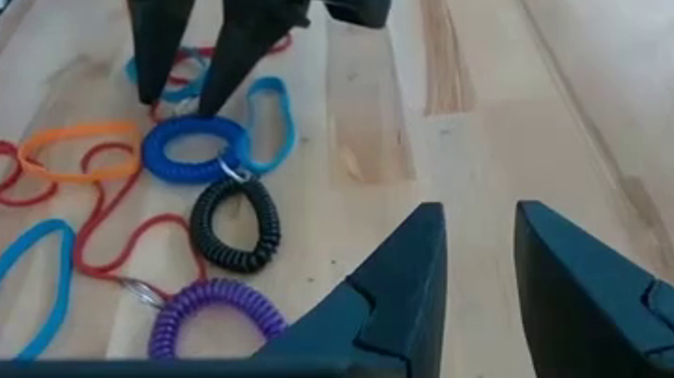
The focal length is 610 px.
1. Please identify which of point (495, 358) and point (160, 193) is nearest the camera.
Point (495, 358)
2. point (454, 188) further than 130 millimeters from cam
Yes
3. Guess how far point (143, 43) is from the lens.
335 millimeters
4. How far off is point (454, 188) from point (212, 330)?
126 millimeters
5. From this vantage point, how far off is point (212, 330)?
263 millimeters
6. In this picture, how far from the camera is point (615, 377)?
65 millimeters
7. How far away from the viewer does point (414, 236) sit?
90 millimeters
